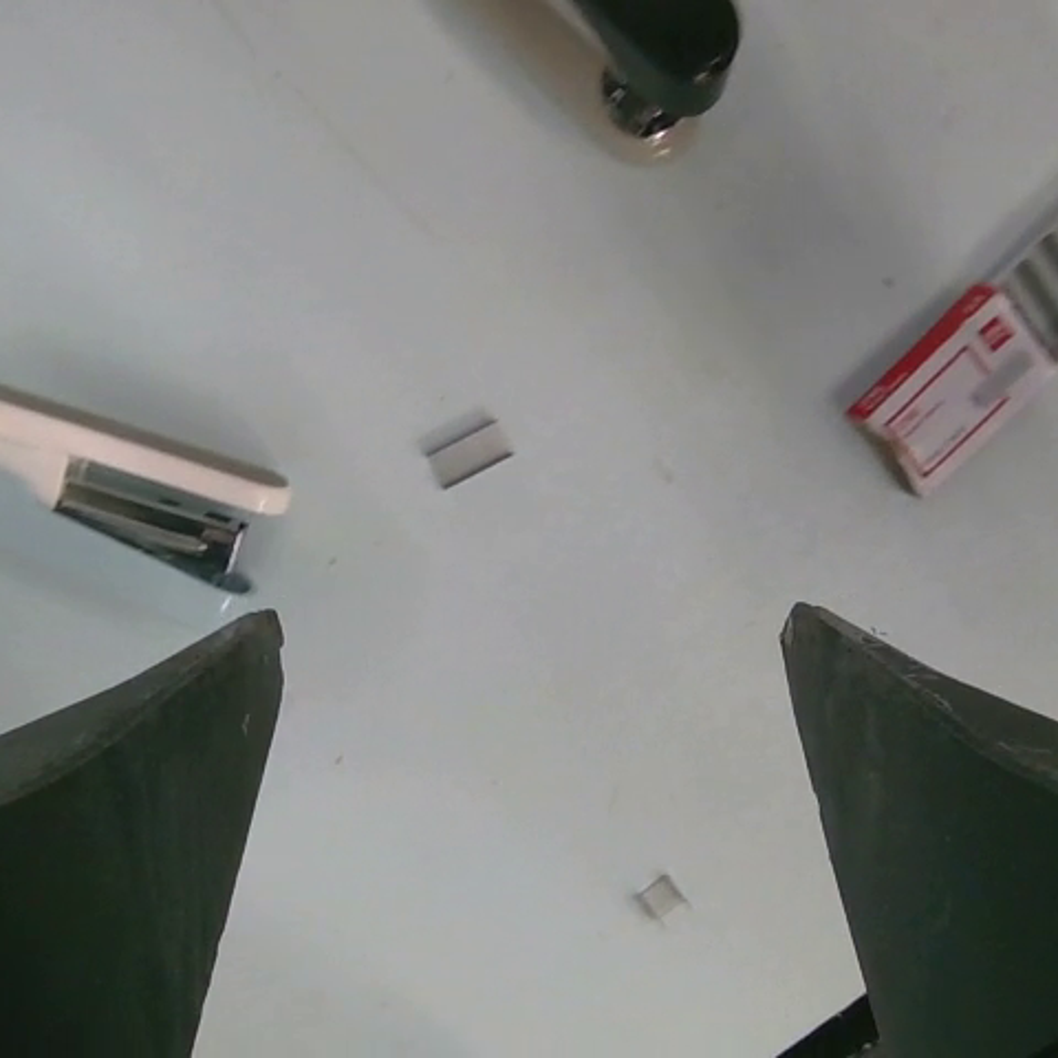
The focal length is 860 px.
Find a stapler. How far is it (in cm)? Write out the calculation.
Location: (137, 516)
Edges: (61, 577), (111, 422)
Size in pixels = sqrt((111 - 61)^2 + (577 - 422)^2) = 163 px
Physical size ≈ 4.8 cm
Depth = focal length * physical size / size in pixels = 860 * 4.8 / 163 = 25.3 cm
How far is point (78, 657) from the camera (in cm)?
28.0
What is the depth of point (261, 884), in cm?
30.3
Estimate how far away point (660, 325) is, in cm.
29.2
